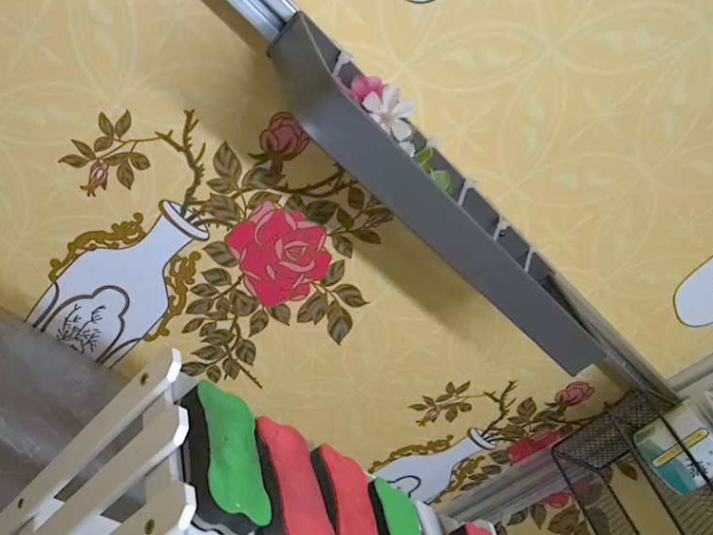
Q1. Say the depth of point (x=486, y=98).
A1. It's roughly 26.5 in from the lens.

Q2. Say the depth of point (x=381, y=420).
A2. It's roughly 36.1 in from the lens.

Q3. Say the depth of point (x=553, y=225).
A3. It's roughly 31.0 in from the lens.

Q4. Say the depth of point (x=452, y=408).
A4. It's roughly 36.8 in from the lens.

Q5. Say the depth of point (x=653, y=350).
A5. It's roughly 37.2 in from the lens.

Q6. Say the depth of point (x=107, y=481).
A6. It's roughly 11.5 in from the lens.

